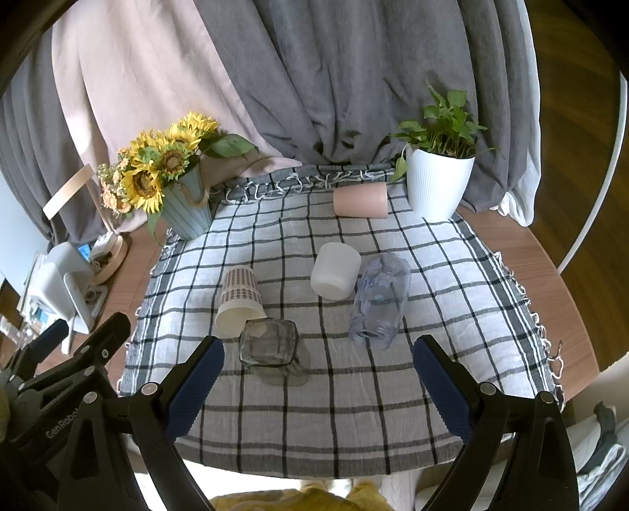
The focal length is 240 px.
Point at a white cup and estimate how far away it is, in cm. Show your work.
Position in the image: (335, 270)
Endpoints: (326, 299), (344, 244)
Size in the image = √((344 - 326)² + (299 - 244)²) = 58 px
Actual size ≈ 8.5 cm
Distance from the camera = focal length × actual size / size in the image = 240 × 8.5 / 58 = 35.2 cm
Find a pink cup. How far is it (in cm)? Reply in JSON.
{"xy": [361, 201], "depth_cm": 45.2}
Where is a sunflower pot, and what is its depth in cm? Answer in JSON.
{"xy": [185, 214], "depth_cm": 46.1}
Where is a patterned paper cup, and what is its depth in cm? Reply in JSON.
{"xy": [241, 301], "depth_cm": 30.6}
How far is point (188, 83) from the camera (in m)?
0.35
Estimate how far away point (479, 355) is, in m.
0.27
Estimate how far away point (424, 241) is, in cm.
42.7
